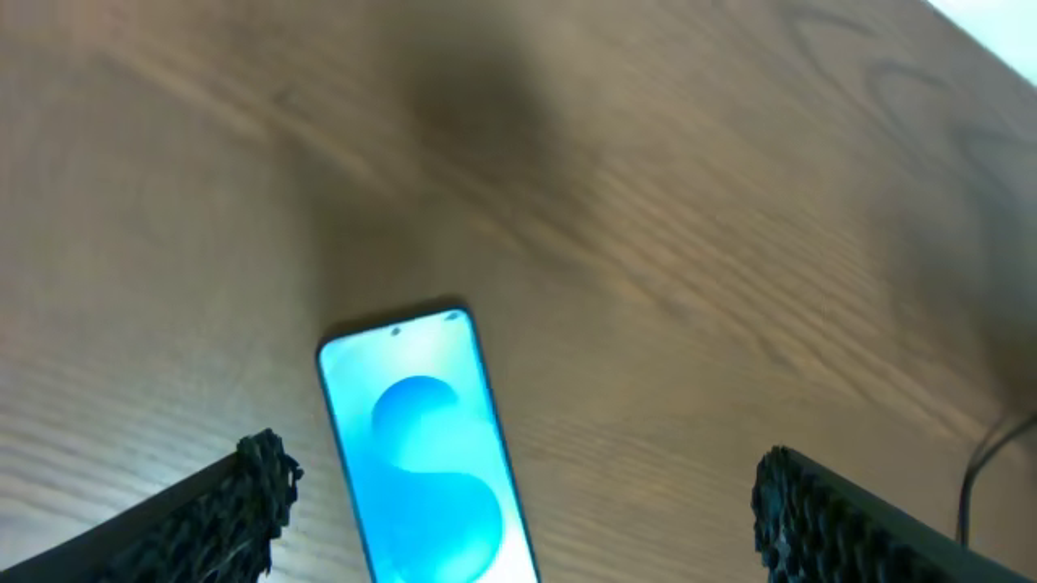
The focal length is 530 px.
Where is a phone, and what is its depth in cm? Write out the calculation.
Position in the image: (418, 436)
Edge pixels: (347, 477), (502, 437)
Apparent size = sqrt((502 - 347)^2 + (477 - 437)^2) = 160 px
Actual size: about 7.4 cm
Depth = focal length * actual size / apparent size = 530 * 7.4 / 160 = 24.5 cm
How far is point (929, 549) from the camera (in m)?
0.06
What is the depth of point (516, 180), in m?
0.29
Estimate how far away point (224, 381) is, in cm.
22.9
